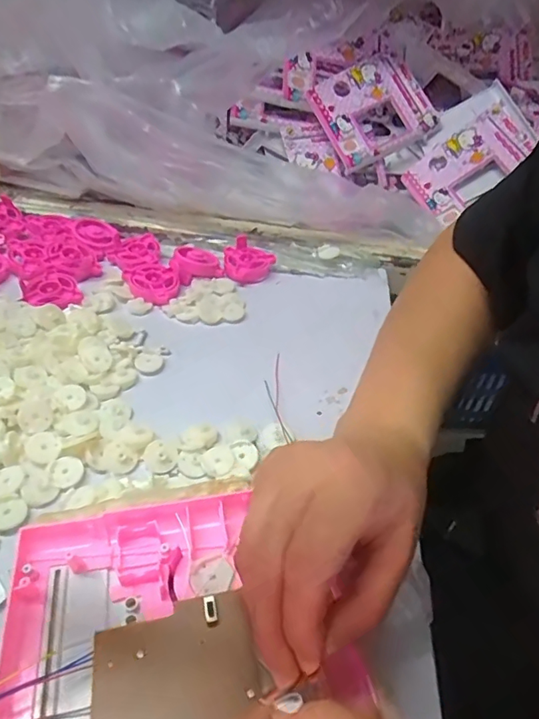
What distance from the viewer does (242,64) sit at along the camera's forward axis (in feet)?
1.859

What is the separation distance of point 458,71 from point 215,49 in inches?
12.98

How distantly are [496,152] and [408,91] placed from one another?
132 millimetres

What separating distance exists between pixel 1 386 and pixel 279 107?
494 millimetres

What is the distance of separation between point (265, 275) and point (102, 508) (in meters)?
0.314

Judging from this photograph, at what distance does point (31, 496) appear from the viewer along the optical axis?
0.326 m

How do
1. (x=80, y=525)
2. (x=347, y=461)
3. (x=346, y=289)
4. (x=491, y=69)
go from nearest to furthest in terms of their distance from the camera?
(x=347, y=461) → (x=80, y=525) → (x=346, y=289) → (x=491, y=69)

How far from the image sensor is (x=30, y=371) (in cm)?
39.6

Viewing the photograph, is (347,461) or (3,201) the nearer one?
(347,461)

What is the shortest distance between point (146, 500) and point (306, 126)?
52.0cm

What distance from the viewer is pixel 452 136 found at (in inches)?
24.14

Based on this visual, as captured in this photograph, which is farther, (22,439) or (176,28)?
(176,28)

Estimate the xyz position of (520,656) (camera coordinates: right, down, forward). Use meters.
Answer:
(0.150, 0.177, 0.302)

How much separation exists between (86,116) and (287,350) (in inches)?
12.18

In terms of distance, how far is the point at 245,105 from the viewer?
62.5 cm

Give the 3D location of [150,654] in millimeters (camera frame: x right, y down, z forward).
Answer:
(-55, 136, 233)

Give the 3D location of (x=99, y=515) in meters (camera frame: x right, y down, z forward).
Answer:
(-0.094, 0.086, 0.280)

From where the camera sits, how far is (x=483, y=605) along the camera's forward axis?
0.325 metres

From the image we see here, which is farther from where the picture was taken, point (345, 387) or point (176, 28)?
point (176, 28)

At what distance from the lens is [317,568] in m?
0.195

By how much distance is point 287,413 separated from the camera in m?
0.397

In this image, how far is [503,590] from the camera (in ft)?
1.070

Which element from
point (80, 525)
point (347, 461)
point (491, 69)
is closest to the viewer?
point (347, 461)
